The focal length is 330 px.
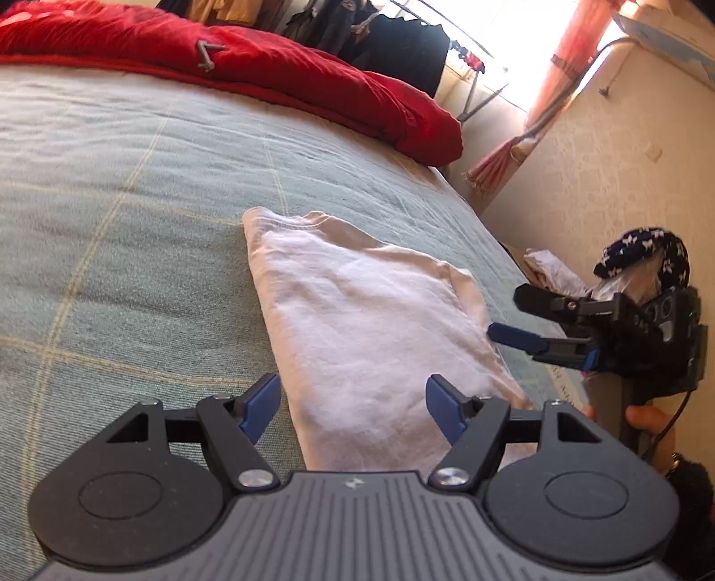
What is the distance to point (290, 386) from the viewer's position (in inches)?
6.86

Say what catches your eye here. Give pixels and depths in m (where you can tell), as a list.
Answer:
- dark patterned cloth (643, 254)
- red duvet (268, 75): 0.599 m
- green bed cover (135, 188): 0.237 m
- rack (408, 10)
- white garment (361, 322): 0.238 m

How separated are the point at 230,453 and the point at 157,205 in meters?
0.247

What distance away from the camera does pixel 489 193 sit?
75.21 inches

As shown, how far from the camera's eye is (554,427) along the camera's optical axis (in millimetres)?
72

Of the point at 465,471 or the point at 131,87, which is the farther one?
the point at 131,87

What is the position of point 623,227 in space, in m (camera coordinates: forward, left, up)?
(1.169, -1.283, 0.351)

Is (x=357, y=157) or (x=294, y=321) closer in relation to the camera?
(x=294, y=321)

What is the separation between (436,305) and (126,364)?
0.832 ft

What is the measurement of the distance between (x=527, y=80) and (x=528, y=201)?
91.0 cm

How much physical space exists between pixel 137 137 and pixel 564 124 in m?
2.011

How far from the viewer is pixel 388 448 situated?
0.570 ft

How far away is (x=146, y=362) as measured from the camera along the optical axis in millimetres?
155

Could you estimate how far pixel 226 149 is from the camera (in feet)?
1.226

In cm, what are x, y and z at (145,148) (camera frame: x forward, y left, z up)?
(28.8, 23.1, 16.9)

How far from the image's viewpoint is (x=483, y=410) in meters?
0.092

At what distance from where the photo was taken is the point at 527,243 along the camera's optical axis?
1639 mm

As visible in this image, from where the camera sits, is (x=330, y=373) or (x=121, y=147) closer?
(x=330, y=373)
